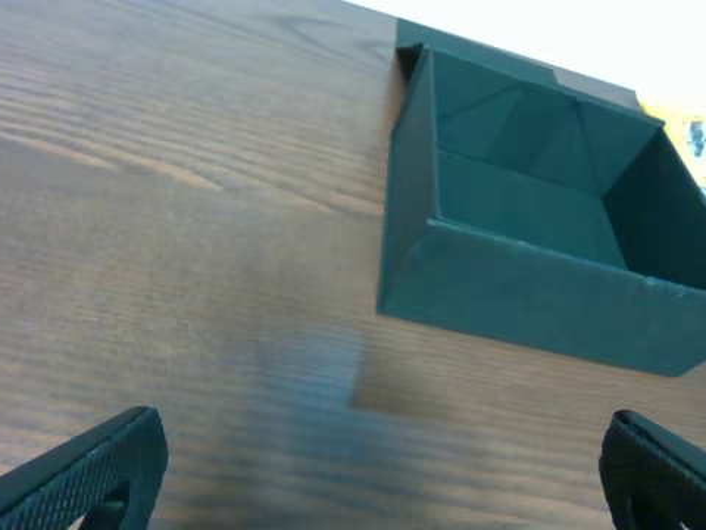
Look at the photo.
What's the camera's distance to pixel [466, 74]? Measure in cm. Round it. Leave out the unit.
34

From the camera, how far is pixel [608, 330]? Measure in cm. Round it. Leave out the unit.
26

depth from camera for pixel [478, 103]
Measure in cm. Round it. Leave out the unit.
36

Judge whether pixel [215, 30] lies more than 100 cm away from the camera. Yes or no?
No.

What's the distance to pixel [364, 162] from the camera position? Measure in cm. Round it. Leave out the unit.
36

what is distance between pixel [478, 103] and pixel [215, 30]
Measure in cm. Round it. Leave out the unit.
24

